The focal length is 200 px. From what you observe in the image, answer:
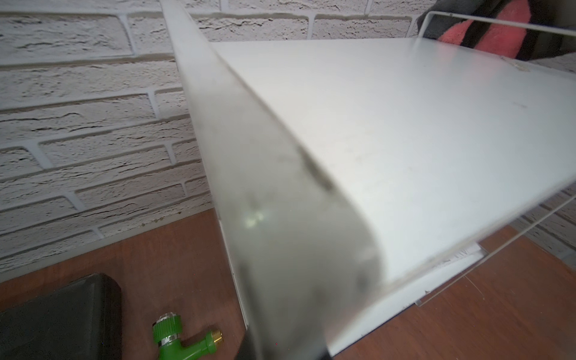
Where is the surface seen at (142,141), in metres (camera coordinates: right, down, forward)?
(-0.258, -0.071, 0.366)

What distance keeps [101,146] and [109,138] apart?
0.018 m

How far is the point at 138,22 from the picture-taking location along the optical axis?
0.276m

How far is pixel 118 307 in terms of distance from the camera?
321 millimetres

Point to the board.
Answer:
[405,140]

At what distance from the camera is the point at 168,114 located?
36.2 cm

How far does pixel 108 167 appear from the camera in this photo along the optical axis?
0.361 m

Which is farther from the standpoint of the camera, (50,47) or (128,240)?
(128,240)

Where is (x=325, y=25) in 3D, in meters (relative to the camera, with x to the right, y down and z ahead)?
(0.084, -0.298, 0.406)

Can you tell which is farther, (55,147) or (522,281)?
(522,281)

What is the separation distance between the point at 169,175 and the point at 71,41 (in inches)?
9.19

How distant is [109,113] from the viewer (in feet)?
1.044

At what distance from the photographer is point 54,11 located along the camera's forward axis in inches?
9.30

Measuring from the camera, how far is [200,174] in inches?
18.07

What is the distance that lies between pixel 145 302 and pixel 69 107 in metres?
0.304

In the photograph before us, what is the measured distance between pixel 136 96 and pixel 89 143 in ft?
0.348

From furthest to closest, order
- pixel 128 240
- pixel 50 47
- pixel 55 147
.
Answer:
pixel 128 240 → pixel 55 147 → pixel 50 47

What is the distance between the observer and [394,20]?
47.7cm
